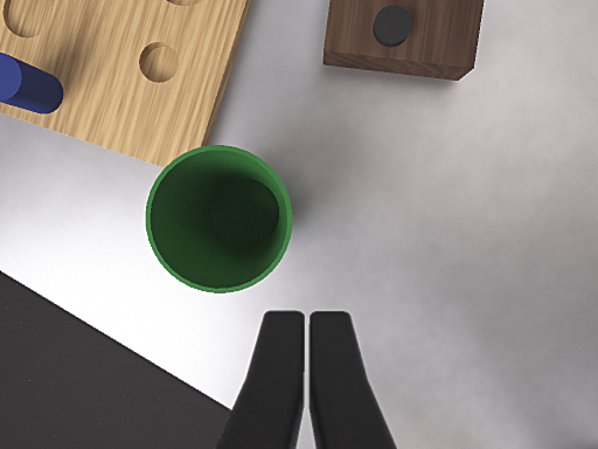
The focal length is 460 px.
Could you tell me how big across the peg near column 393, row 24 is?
~0.027 m
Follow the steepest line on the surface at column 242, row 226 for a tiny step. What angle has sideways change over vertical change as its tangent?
~90 deg
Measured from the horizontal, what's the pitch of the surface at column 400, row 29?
~0 deg
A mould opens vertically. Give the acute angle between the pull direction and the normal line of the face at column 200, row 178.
~83 deg
